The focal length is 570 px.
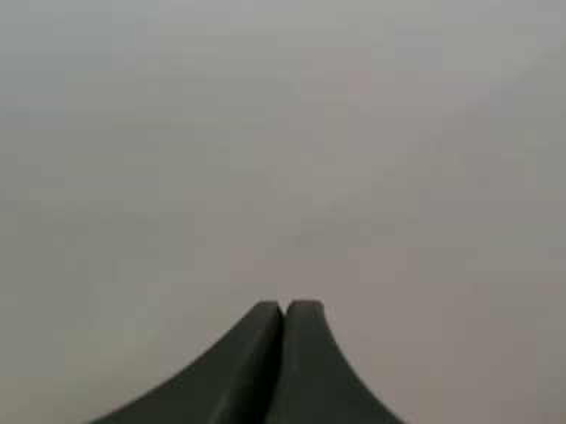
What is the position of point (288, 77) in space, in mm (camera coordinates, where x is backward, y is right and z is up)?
(-290, 3, 69)

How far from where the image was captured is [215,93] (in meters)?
0.292

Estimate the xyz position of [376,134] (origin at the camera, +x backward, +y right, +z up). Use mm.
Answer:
(-300, 50, 41)

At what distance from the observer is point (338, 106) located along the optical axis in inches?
11.63

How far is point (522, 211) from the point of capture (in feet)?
1.036

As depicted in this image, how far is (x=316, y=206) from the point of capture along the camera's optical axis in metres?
0.311

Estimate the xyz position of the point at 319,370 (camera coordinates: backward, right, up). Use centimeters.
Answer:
(-8.5, 0.5, -2.3)

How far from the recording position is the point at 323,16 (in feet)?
0.923

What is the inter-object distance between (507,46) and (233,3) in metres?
0.145

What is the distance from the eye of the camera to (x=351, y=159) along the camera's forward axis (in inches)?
11.97

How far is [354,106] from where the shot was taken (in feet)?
0.969

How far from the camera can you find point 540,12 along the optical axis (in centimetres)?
28.2

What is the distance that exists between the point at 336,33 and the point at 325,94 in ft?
0.105

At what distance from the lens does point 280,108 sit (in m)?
0.295
